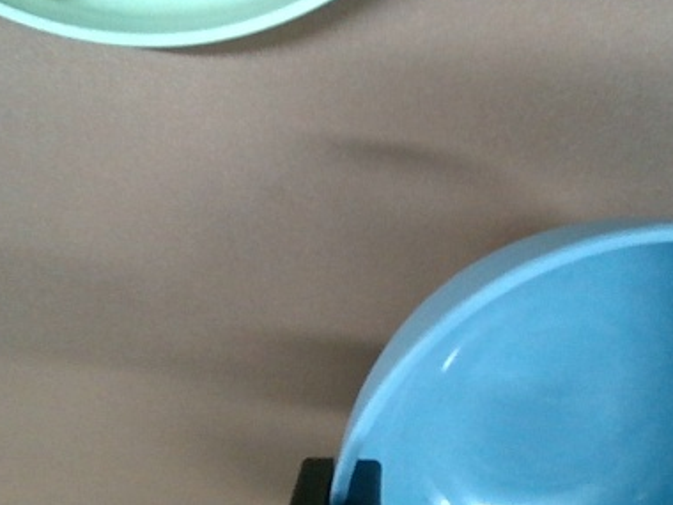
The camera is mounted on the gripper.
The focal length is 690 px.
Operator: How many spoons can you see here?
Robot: None
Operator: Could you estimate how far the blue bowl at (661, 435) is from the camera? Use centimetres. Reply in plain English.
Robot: Around 18.7 centimeters.
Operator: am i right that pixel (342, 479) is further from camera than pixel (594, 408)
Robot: no
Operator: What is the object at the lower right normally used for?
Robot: Holding or serving food
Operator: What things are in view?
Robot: A blue bowl, part of a pale green dish, and black gripper tips at the blue bowl's rim, all over a plain brown surface.
